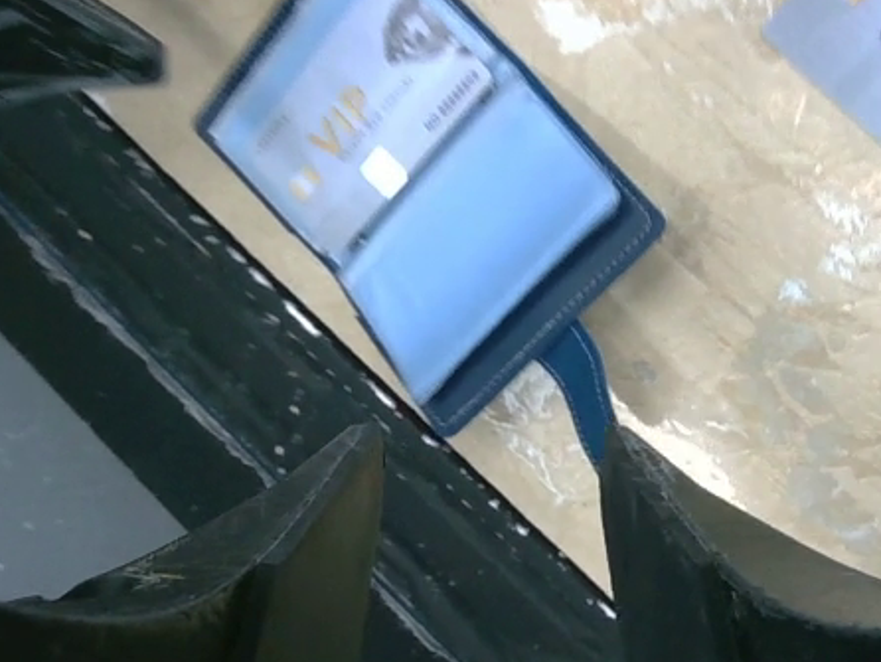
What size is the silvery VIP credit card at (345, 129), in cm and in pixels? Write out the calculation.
True size: about 8.1 cm
Edge pixels: (287, 195), (441, 22)
Apparent size = sqrt((441 - 287)^2 + (195 - 22)^2) = 232 px
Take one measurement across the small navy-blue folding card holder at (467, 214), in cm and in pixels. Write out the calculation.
True size: about 17.5 cm
Edge pixels: (271, 17), (607, 385)
Apparent size = sqrt((607 - 271)^2 + (385 - 17)^2) = 498 px
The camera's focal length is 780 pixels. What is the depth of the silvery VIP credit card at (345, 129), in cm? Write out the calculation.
Distance = focal length * true size / apparent size = 780 * 8.1 / 232 = 27.2 cm
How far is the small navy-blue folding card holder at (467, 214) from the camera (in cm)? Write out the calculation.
Distance = focal length * true size / apparent size = 780 * 17.5 / 498 = 27.4 cm
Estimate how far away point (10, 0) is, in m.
0.185
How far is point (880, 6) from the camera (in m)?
0.223
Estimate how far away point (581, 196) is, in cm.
23.8
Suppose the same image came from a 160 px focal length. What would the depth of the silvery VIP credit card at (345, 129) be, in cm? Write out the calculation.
Distance = focal length * true size / apparent size = 160 * 8.1 / 232 = 5.6 cm
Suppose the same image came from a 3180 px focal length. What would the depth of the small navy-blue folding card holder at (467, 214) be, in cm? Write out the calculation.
Distance = focal length * true size / apparent size = 3180 * 17.5 / 498 = 111.7 cm
